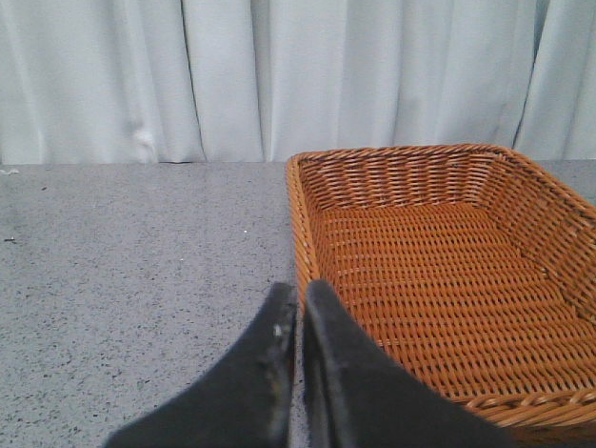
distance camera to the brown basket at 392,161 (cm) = 49.8
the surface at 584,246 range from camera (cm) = 36.5
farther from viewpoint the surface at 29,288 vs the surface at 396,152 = surface at 396,152
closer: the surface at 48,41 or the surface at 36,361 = surface at 36,361
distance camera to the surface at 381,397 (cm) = 6.5
